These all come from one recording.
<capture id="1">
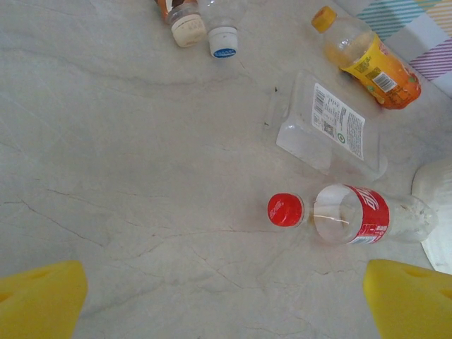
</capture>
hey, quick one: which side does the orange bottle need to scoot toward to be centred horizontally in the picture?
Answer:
Left
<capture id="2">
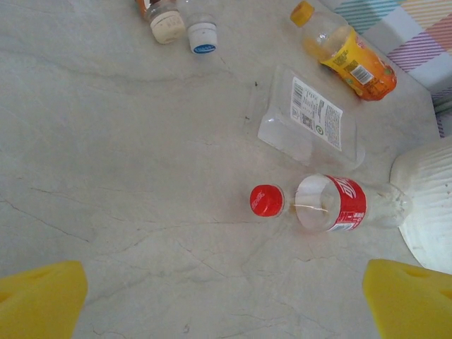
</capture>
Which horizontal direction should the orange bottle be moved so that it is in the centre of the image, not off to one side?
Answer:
Left
